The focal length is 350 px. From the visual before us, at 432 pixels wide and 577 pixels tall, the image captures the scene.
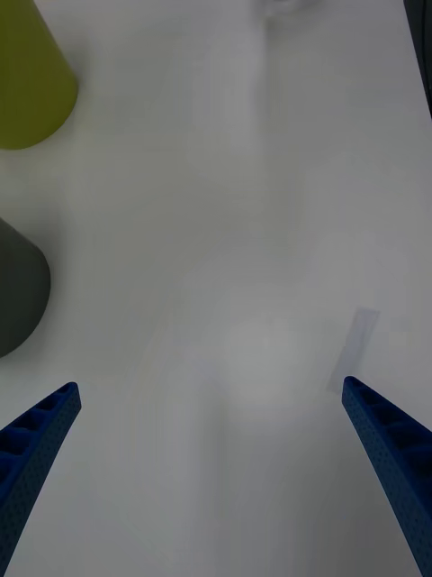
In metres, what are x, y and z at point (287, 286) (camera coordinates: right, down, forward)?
(0.074, -0.004, 0.361)

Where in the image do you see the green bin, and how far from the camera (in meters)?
(32,81), 0.428 meters

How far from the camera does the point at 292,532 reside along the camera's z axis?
28.8 cm

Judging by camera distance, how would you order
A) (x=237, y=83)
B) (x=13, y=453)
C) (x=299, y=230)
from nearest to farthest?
1. (x=13, y=453)
2. (x=299, y=230)
3. (x=237, y=83)

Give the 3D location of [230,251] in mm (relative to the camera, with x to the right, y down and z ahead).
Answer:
(18, -43, 386)

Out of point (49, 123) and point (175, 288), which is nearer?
point (175, 288)

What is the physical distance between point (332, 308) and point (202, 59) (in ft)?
1.251

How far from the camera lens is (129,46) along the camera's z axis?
1.687 feet

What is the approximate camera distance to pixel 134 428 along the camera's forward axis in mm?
348

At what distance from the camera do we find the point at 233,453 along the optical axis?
320 mm

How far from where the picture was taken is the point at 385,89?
41.0 centimetres

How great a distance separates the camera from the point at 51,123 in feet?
1.576

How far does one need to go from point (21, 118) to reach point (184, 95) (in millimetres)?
214

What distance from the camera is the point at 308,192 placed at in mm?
388

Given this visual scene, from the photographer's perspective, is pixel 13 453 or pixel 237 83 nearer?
pixel 13 453

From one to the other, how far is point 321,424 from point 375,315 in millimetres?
114

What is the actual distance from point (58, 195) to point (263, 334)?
31.9 centimetres

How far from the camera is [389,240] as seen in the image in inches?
14.01
